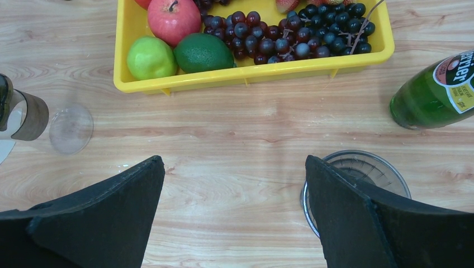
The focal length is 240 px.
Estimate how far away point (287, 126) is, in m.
0.351
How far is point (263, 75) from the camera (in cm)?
31.2
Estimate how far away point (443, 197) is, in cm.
30.3
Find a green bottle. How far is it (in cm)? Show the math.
Pixel: (431, 103)
Edge pixels: (427, 68), (447, 125)
Size in the image = √((447 − 427)² + (125 − 68)²) = 60 px
True size ≈ 6.6 cm
Distance = focal length × true size ÷ size in the image = 240 × 6.6 ÷ 60 = 26.4 cm
